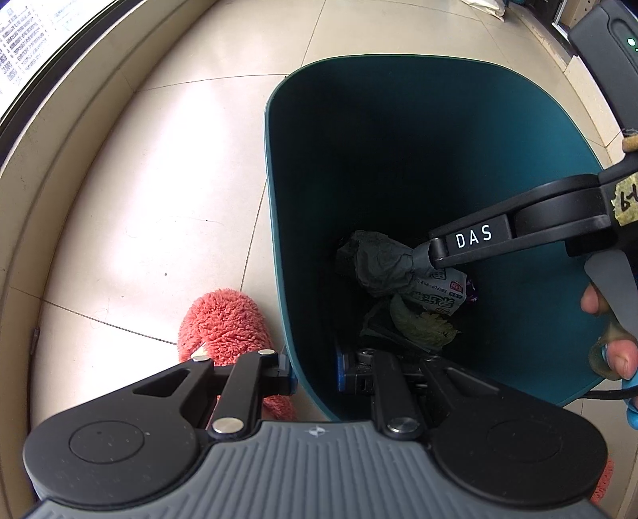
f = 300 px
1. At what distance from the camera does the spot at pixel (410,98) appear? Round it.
8 inches
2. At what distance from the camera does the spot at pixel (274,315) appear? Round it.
16 inches
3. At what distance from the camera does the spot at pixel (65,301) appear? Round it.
17 inches
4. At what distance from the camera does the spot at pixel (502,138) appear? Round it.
8 inches
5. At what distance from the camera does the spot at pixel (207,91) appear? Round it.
22 inches
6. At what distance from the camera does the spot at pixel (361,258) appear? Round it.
13 inches
